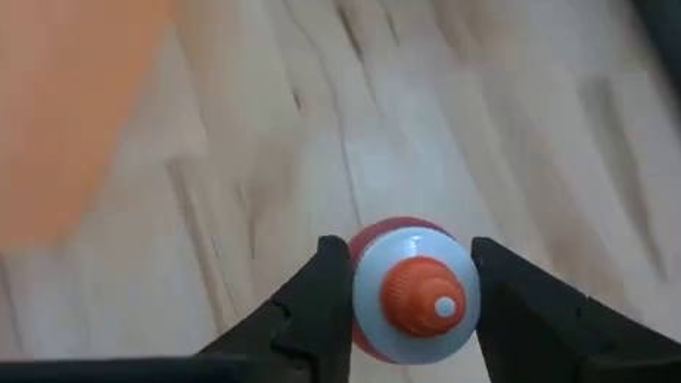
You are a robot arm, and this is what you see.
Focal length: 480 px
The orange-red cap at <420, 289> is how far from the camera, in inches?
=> around 3.4 in
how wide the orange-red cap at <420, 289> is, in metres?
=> around 0.015 m
